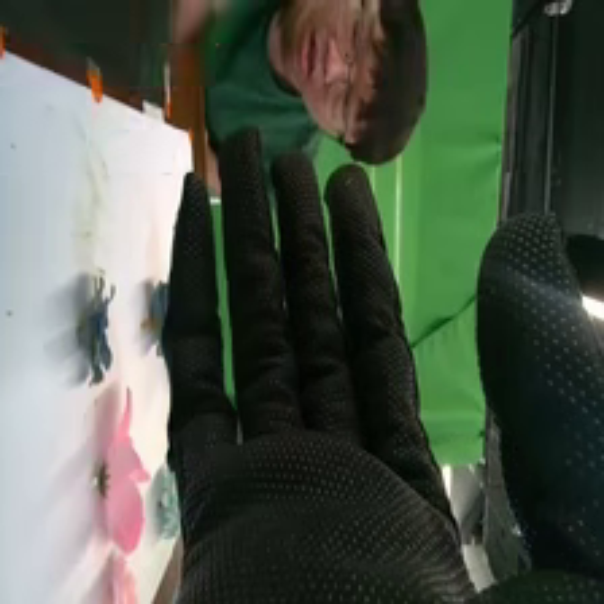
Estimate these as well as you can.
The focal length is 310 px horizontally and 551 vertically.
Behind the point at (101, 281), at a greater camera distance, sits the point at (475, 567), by 249.9 cm.
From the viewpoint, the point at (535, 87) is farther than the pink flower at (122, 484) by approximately 221.8 cm.
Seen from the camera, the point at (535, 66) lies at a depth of 244.9 cm.
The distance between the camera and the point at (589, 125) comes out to 208.1 cm.
